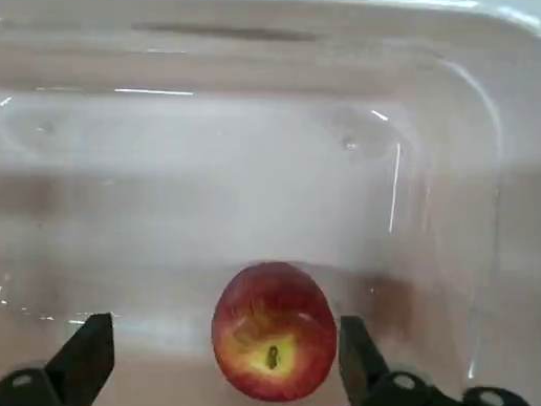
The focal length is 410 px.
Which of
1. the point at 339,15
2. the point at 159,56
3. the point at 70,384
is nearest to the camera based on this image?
the point at 70,384

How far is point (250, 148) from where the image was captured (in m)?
0.265

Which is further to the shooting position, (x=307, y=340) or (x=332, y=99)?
(x=332, y=99)

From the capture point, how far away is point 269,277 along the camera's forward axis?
0.787 feet

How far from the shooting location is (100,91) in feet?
0.845

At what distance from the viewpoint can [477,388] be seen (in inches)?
3.87

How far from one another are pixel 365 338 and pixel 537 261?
0.084 meters

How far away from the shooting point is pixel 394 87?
0.812 feet

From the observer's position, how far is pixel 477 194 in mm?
199

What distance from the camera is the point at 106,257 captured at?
27.9 centimetres

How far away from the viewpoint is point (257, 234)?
0.907 feet

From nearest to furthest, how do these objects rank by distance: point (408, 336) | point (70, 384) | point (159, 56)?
point (70, 384)
point (159, 56)
point (408, 336)

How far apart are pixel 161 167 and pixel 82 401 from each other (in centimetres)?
17.3

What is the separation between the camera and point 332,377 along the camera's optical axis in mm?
269

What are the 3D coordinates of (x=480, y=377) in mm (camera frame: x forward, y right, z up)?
(194, 97, -81)

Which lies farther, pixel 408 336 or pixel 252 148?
pixel 408 336

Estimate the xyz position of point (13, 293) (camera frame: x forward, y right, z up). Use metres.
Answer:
(0.284, -0.186, -0.065)

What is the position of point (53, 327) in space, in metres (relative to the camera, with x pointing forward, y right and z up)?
(0.289, -0.157, -0.091)

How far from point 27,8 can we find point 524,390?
23.3 centimetres

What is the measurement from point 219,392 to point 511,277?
0.588 ft

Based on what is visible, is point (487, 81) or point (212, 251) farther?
point (212, 251)

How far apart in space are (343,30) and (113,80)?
0.163 m

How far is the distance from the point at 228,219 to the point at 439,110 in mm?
154
